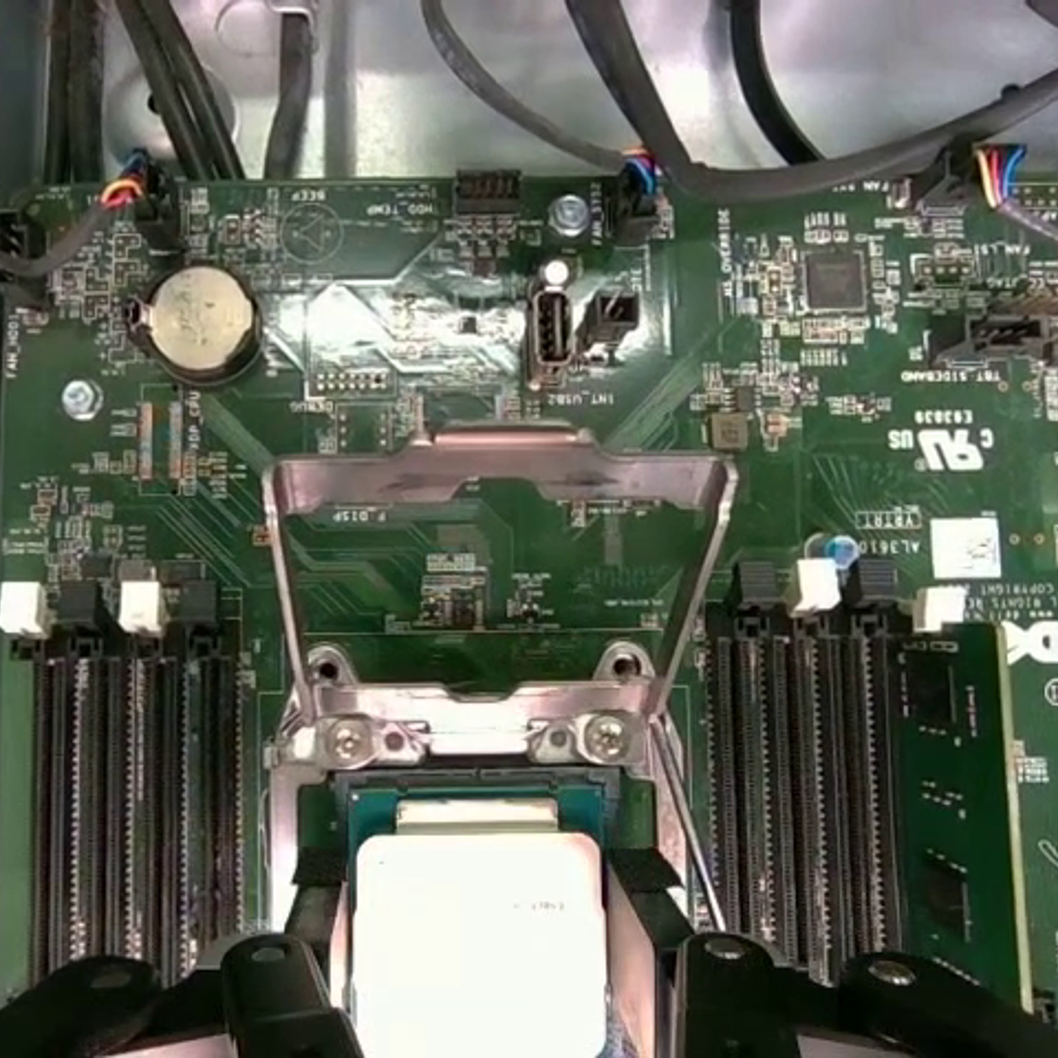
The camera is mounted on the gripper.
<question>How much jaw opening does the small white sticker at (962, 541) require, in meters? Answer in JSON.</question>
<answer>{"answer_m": 0.013}</answer>
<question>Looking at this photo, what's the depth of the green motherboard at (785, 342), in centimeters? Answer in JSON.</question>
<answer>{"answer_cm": 16.9}</answer>
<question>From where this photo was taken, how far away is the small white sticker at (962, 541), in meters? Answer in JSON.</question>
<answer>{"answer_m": 0.165}</answer>
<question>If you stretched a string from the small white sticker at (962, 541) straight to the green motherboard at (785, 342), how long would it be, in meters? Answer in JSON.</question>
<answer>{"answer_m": 0.051}</answer>
